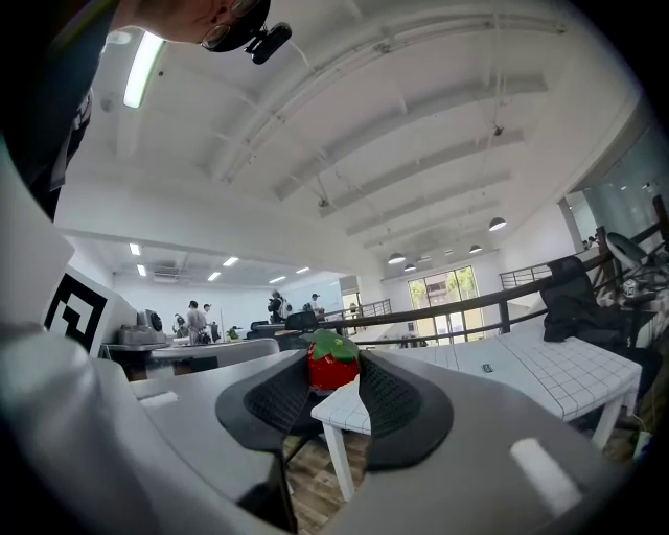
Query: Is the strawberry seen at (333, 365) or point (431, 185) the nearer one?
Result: The strawberry seen at (333, 365)
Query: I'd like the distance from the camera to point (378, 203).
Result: ~4.14 m
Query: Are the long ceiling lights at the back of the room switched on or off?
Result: They are switched on and glowing white.
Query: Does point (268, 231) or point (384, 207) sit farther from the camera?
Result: Point (384, 207)
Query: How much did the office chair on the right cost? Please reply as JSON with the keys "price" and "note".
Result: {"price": null, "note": "The photo doesn't show what the chair cost, so I can't tell."}
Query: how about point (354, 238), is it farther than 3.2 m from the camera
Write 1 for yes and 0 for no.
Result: 1
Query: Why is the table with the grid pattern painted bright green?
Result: The table with the grid pattern is actually white, with dark grid lines.
